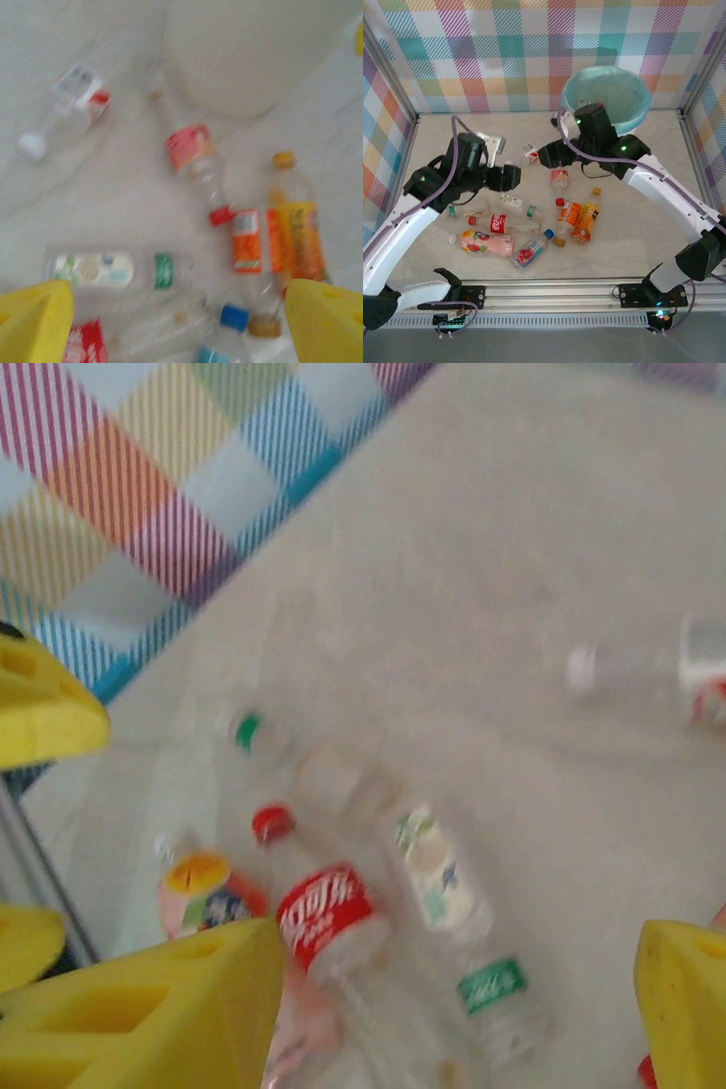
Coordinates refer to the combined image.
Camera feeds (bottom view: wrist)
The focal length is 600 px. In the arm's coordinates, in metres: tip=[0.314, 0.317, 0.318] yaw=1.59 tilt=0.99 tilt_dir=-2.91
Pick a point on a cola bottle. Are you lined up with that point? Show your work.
Cola bottle: at (321, 915)
Going straight down, the gripper lands at: (611, 1023)
Offset right in the image ≈ -0.162 m
Offset up in the image ≈ 0.060 m
Image right, in the arm's axes = (cos(yaw), sin(yaw)) = (cos(1.59), sin(1.59)) = (-0.019, 1.000)
Image up, in the arm's axes = (-sin(yaw), cos(yaw)) = (-1.000, -0.019)
Move = offset right × image right + offset up × image up = -0.162 × (-0.019, 1.000) + 0.060 × (-1.000, -0.019) = (-0.057, -0.163) m
Target = tip + move = (0.314, 0.317) + (-0.057, -0.163) = (0.257, 0.154) m
Length of the move = √((-0.057)² + (-0.163)²) = 0.173 m
Lined up (within 0.02 m)? 0.173 ≥ 0.02, so no
